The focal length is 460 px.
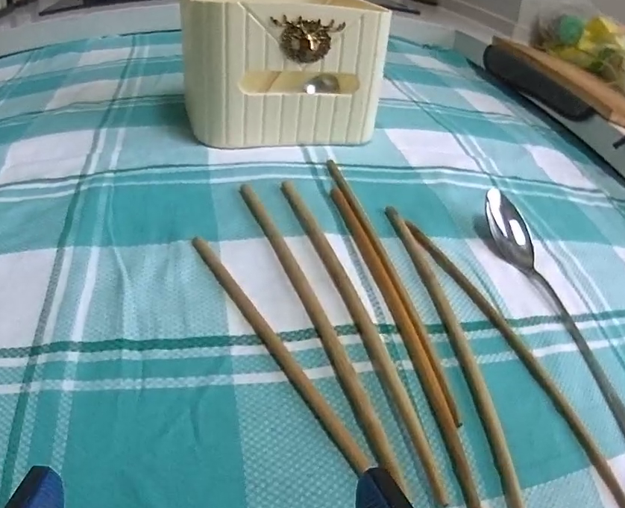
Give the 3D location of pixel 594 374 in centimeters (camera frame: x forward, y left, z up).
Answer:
(23.4, -17.4, -5.9)

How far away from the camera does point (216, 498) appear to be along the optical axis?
14.8 cm

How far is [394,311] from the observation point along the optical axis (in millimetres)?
238

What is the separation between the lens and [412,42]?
0.81 metres

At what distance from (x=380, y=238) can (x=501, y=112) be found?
40.6 centimetres

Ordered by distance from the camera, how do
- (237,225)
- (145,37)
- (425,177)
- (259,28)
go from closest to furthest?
(237,225) < (259,28) < (425,177) < (145,37)

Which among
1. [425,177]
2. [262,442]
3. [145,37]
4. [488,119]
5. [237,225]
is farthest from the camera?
[145,37]

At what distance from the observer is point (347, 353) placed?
0.21m

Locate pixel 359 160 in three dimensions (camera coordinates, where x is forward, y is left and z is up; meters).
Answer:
(0.378, -0.040, 0.078)

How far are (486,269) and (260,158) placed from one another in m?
0.18

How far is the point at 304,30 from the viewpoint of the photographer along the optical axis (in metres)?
0.32

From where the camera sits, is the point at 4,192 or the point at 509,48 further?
the point at 509,48

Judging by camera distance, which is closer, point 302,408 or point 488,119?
point 302,408

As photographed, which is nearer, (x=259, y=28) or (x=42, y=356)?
(x=42, y=356)

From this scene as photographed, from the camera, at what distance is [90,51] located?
2.003ft

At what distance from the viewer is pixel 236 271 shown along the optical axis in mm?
248

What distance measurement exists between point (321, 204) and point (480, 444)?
18.6 centimetres

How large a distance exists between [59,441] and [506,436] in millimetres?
199

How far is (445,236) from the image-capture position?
0.31 metres

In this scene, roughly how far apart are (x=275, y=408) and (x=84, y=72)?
53.3cm

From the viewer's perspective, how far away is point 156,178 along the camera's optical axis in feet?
1.04

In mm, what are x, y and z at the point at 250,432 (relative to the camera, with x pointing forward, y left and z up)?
(173, 24, -71)
